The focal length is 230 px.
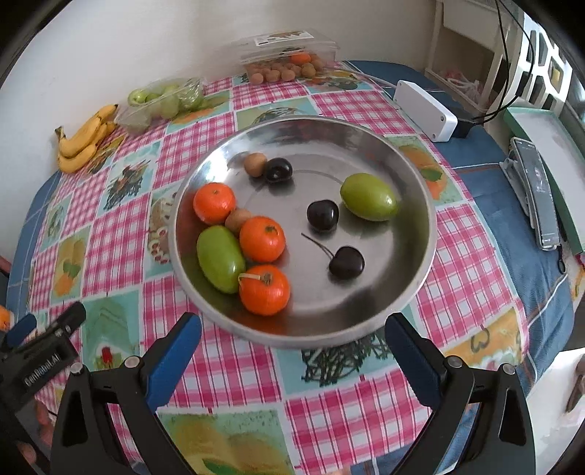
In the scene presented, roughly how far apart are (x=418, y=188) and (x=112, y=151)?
523 millimetres

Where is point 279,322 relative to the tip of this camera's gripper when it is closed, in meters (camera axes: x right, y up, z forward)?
(-0.010, -0.015, 0.026)

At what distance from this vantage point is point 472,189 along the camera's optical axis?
0.20 m

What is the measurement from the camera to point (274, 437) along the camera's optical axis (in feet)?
0.41

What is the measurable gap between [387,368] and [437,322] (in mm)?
58

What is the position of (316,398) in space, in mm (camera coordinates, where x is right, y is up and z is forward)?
(18, -109, 139)

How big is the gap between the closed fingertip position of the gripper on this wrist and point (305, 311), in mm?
41

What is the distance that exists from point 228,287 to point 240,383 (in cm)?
7.7

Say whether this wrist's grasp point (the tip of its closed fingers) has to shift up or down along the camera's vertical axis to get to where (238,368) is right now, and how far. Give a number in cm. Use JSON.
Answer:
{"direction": "down", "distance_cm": 5.5}

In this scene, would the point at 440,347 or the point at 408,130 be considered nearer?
the point at 440,347

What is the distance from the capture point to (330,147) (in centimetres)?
23.1

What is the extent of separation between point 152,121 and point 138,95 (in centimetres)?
9.7

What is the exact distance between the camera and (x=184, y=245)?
0.579 ft

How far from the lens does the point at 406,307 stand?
0.530ft

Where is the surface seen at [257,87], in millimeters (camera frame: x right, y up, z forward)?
(-63, 307, 335)

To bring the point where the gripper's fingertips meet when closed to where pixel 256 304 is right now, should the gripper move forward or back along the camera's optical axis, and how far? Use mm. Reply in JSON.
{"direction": "forward", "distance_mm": 22}

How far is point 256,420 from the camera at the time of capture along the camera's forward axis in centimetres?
13.4

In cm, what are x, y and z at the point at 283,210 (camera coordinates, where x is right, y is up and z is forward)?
(-0.7, 3.9, 21.1)

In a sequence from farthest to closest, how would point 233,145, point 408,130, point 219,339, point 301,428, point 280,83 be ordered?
1. point 280,83
2. point 408,130
3. point 233,145
4. point 219,339
5. point 301,428

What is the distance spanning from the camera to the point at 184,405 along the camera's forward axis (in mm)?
141

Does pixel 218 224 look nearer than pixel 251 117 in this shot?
Yes

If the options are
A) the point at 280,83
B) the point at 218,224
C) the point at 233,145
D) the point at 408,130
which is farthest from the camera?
the point at 280,83

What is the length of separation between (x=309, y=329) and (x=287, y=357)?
3.3 centimetres

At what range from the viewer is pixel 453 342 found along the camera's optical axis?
14.1 centimetres

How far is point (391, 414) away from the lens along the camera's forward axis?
124mm

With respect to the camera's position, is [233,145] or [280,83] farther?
[280,83]

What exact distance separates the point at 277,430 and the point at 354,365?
3.05 inches
